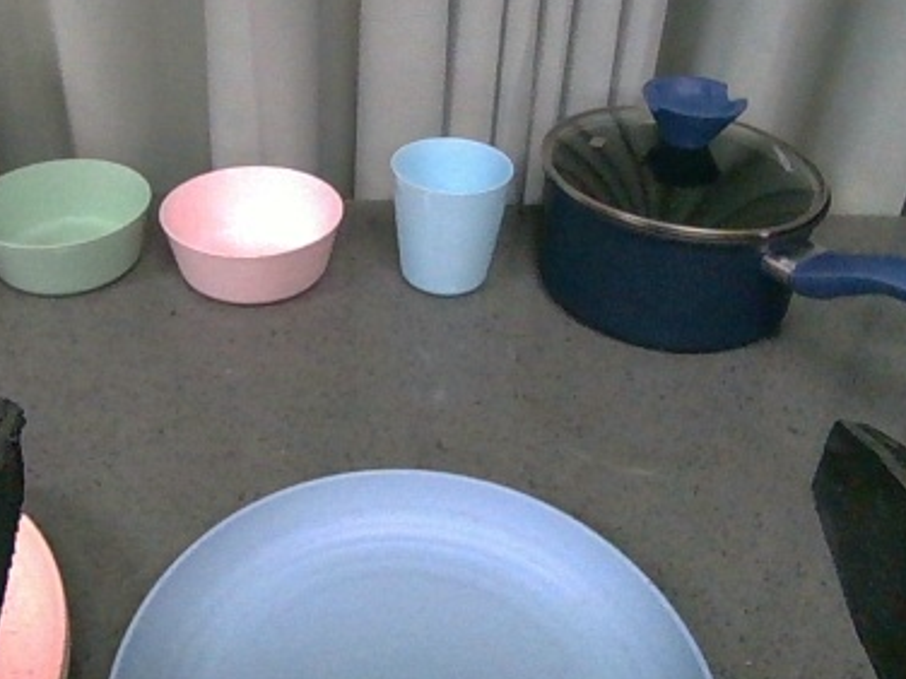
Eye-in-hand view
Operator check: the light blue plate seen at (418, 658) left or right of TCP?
right
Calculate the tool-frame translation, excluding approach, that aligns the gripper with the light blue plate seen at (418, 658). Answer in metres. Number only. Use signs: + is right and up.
(0.025, -0.270)
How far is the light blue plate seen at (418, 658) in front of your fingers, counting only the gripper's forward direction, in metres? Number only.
0.171
